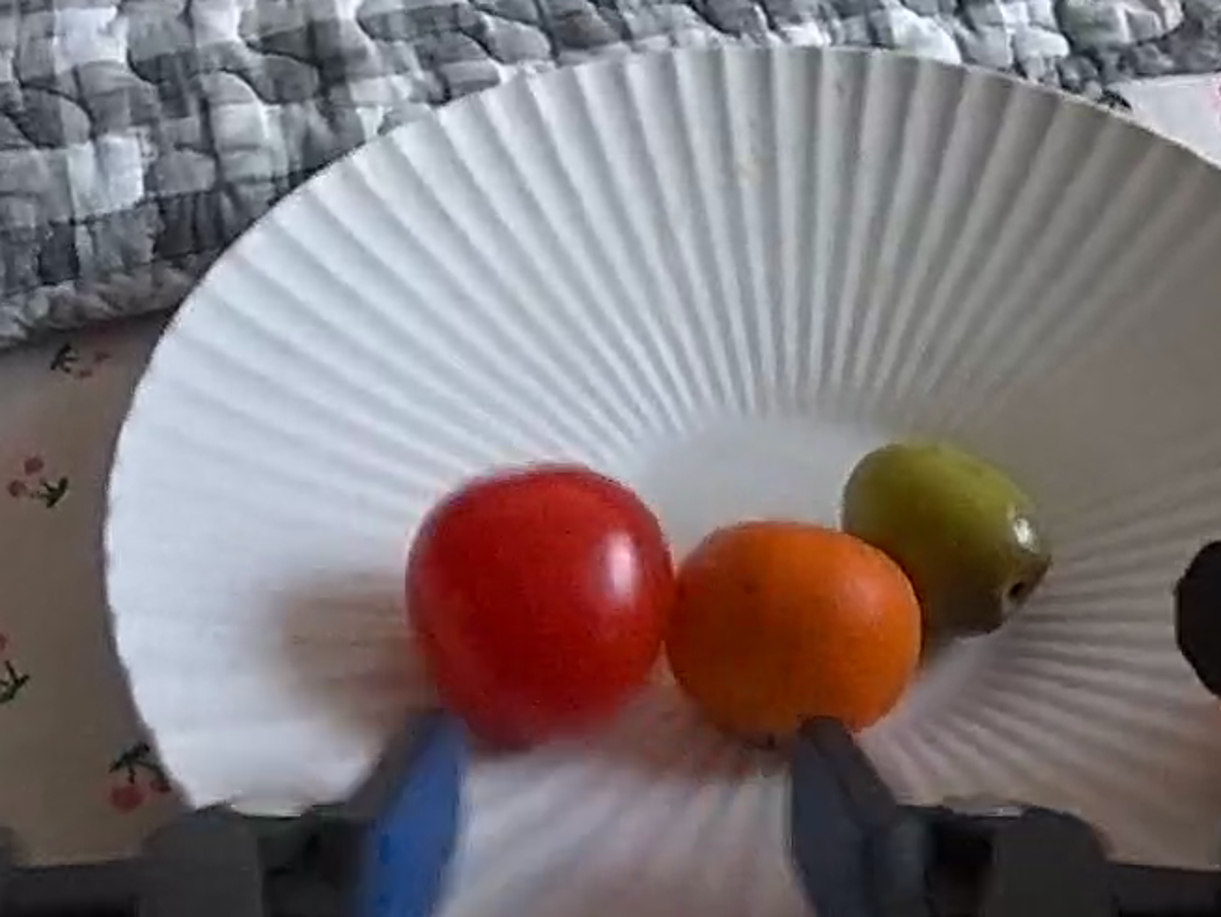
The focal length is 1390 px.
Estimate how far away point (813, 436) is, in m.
0.255
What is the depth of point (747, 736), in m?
0.198
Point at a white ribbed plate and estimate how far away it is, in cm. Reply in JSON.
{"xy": [831, 206], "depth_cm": 27.1}
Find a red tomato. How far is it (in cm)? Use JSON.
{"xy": [538, 600], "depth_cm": 18.0}
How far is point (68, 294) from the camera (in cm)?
26.7
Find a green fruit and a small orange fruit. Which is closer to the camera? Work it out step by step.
Green fruit: pixel (941, 535), depth ≈ 21.1 cm
Small orange fruit: pixel (790, 626), depth ≈ 18.9 cm
Depths: 18.9 < 21.1
Closer to the camera: small orange fruit
